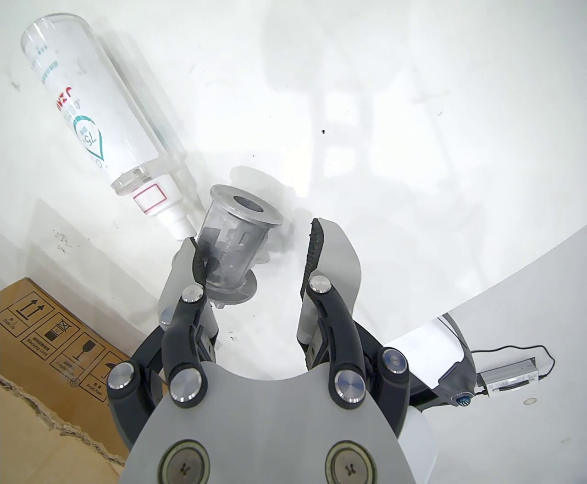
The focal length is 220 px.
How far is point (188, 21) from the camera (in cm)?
11.2
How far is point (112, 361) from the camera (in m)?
0.25
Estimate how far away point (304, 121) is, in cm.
12.4
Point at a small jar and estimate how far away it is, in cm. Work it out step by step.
Pixel: (233, 248)
Opposite edges: (198, 236), (257, 258)
Span in the image = √((257 - 198)² + (258 - 236)²) = 63 px
True span ≈ 3.2 cm
Depth = focal length · true span / span in the image = 220 · 3.2 / 63 = 11.2 cm
